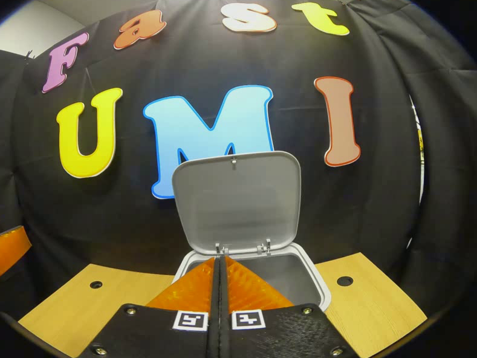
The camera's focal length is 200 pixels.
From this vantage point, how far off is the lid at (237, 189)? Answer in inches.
11.0

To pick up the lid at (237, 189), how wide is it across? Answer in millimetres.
186

